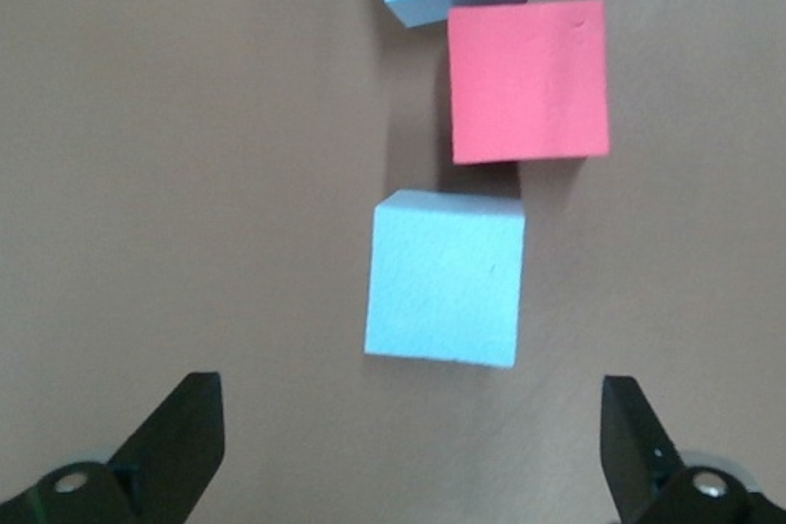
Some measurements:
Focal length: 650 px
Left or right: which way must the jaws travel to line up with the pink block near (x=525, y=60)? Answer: The pink block near (x=525, y=60)? right.
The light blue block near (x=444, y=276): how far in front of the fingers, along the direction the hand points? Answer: About 0.090 metres along the axis.
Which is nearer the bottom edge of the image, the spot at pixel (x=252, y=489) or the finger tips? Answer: The spot at pixel (x=252, y=489) is nearer the bottom of the image than the finger tips.
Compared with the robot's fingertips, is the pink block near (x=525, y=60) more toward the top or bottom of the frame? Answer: The pink block near (x=525, y=60) is nearer the top of the frame than the robot's fingertips.
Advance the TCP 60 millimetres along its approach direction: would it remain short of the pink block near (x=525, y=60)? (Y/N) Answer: Y
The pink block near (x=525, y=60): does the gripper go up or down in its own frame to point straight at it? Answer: It's up.
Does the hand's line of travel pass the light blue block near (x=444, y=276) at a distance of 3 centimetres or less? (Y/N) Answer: Y
